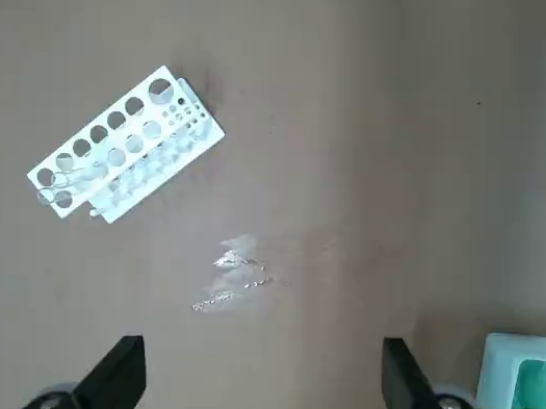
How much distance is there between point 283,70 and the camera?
56.7 cm

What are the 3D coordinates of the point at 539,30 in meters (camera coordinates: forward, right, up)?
(0.545, 0.368, 0.241)

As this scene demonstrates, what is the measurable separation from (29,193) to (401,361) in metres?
0.636

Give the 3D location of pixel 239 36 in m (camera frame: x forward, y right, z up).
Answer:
(0.563, -0.046, 0.231)

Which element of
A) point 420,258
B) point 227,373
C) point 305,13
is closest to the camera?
point 305,13

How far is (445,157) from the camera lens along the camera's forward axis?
57.6cm

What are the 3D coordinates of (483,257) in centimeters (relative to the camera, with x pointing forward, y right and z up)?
(59.7, 31.9, -8.1)

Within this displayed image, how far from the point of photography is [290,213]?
598 mm

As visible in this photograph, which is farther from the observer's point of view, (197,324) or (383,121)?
(197,324)

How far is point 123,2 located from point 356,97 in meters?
0.346

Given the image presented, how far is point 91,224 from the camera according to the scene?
0.612 meters

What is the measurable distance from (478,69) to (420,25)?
103mm

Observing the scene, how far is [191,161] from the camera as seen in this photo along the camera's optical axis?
0.591 meters

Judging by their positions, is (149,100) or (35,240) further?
(35,240)

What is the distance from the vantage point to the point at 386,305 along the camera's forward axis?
0.614 meters

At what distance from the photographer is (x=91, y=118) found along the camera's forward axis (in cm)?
58.7

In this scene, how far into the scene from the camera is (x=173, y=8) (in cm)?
56.1

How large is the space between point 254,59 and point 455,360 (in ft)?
1.812

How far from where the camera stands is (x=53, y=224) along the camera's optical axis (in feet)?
2.014

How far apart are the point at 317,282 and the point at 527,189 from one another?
340mm

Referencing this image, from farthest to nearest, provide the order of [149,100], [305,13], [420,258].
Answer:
1. [420,258]
2. [305,13]
3. [149,100]

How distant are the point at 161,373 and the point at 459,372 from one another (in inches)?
18.76

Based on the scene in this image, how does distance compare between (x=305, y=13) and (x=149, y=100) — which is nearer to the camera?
(x=149, y=100)
